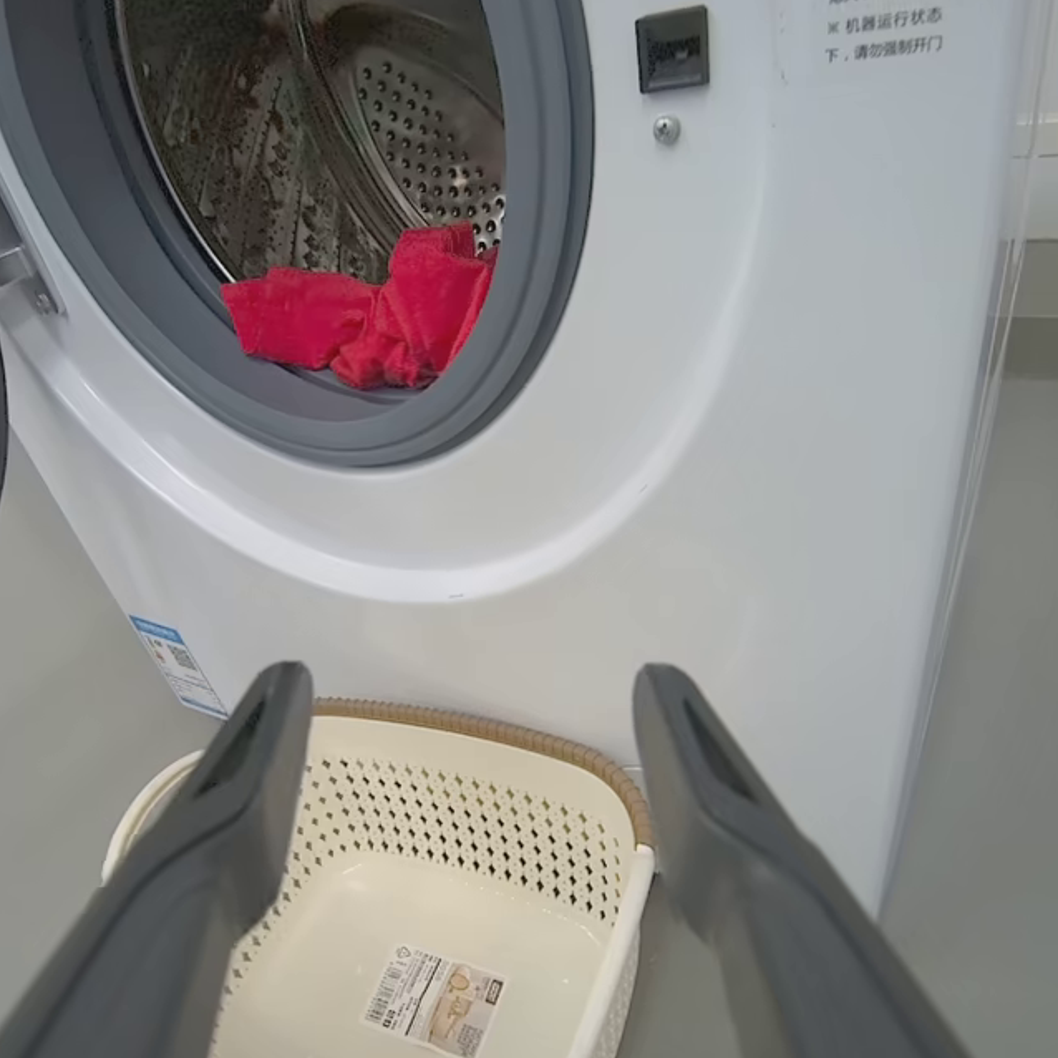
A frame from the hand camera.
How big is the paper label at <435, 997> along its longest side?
Approximately 3.2 in.
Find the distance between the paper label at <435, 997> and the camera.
Approximately 21.4 in.
